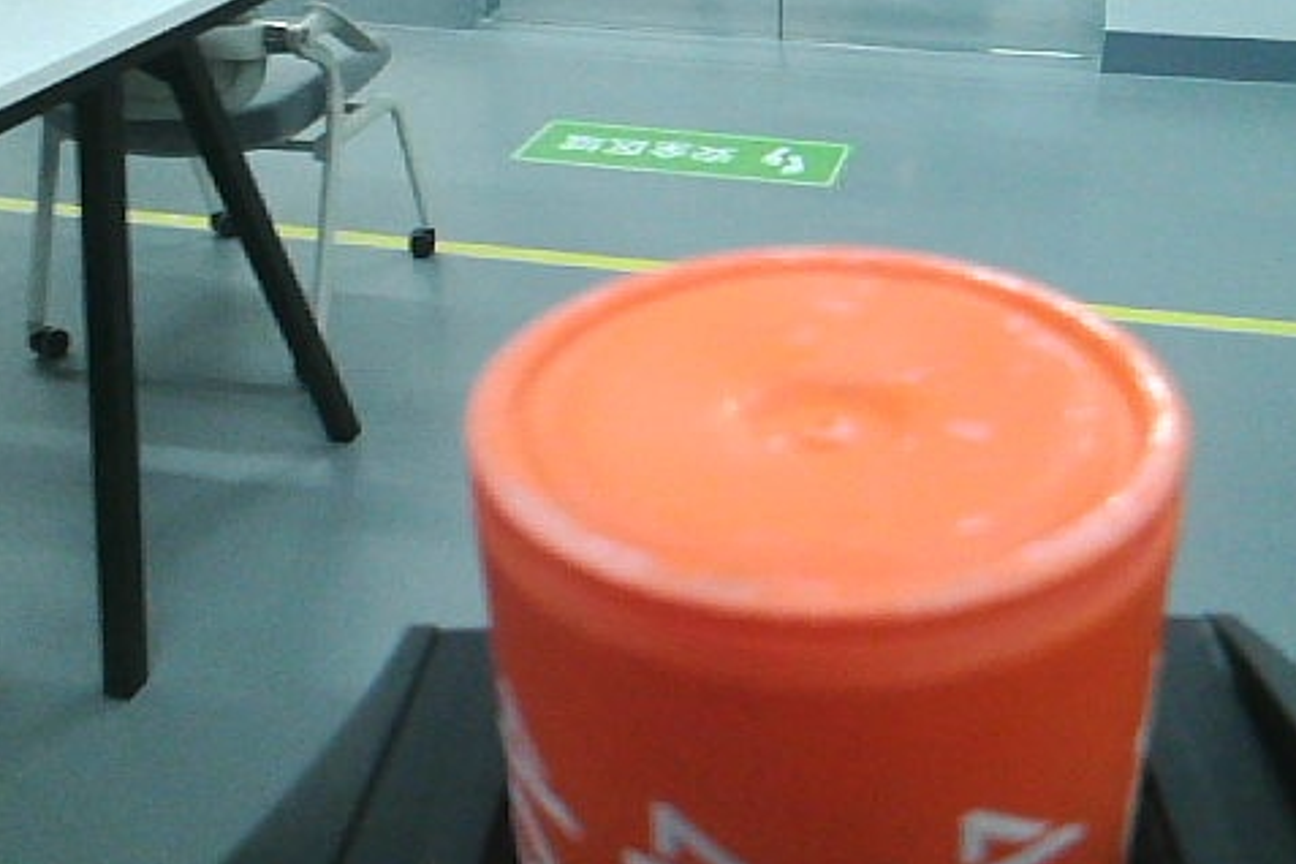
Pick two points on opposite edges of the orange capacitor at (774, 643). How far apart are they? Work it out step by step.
True size ~ 4.0 cm
Edge pixels: (493, 643), (1161, 643)
Size in pixels = 1161 - 493 = 668 px
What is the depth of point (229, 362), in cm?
228.4
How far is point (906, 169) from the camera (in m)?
3.100
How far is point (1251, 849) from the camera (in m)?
0.082
